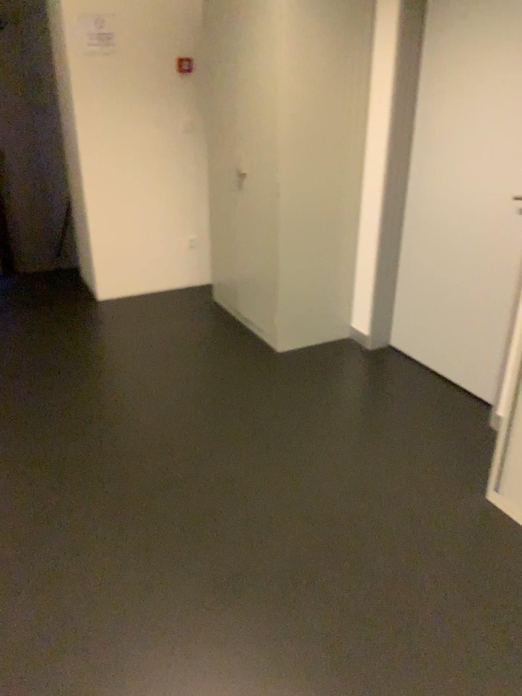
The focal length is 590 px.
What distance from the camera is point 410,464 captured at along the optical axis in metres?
2.42

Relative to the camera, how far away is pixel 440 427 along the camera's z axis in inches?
106

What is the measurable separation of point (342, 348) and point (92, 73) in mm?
2268

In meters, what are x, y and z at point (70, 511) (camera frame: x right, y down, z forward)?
(-0.69, 0.62, 2.13)

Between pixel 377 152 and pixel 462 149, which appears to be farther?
pixel 377 152

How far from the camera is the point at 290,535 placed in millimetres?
2037

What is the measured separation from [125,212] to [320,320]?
1.60m

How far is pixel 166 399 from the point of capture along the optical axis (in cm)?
288

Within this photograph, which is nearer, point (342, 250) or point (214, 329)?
point (342, 250)

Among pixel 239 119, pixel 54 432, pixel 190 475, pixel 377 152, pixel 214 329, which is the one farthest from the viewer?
pixel 214 329

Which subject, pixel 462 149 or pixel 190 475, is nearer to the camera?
pixel 190 475

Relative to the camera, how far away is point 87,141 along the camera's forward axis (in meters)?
3.72

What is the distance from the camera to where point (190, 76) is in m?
3.86

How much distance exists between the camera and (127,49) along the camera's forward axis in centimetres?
362

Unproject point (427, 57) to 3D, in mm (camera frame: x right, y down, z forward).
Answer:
(802, -1360, 2814)

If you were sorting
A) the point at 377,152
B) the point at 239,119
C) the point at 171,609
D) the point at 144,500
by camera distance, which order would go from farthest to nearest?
the point at 239,119 > the point at 377,152 > the point at 144,500 > the point at 171,609

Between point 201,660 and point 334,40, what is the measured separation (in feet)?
8.74

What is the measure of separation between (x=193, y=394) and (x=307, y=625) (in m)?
1.43

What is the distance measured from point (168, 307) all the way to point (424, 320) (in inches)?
68.8

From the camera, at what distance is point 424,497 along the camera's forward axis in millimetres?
2227

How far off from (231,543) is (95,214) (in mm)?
2633

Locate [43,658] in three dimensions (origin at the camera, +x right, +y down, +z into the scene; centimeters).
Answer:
(-59, 87, 160)

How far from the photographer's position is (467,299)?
2871mm
